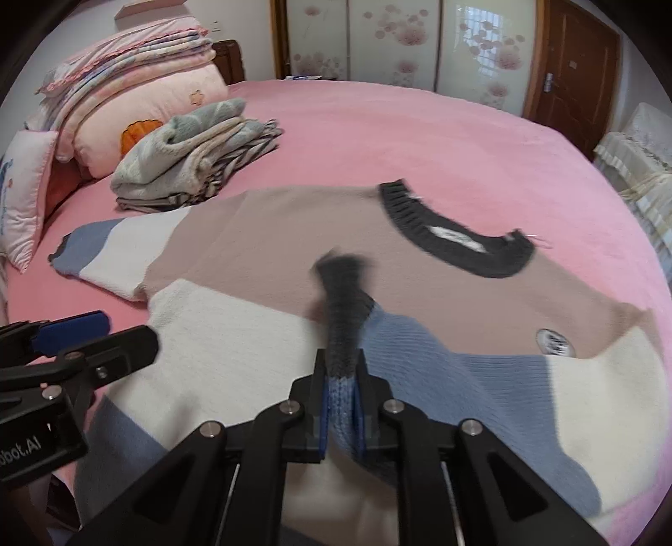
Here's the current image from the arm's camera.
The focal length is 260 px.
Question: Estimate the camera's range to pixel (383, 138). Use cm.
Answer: about 41.4 centimeters

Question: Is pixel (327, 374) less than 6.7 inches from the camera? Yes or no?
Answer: yes

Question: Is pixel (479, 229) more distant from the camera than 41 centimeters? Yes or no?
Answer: no

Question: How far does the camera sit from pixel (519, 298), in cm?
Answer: about 18.0 centimeters

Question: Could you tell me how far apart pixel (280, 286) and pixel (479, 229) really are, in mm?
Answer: about 214 millimeters

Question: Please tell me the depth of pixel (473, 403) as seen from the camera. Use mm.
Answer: about 118 millimeters

